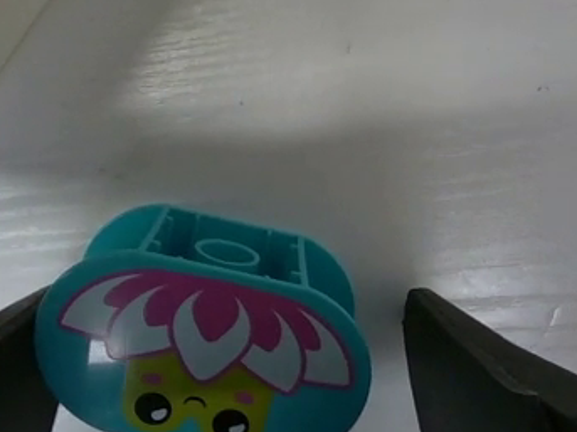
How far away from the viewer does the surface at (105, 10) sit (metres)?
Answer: roughly 0.132 metres
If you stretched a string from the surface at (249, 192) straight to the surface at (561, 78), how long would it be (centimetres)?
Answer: roughly 6.8 centimetres
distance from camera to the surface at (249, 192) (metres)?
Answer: roughly 0.143 metres
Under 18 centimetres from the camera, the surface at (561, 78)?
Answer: yep
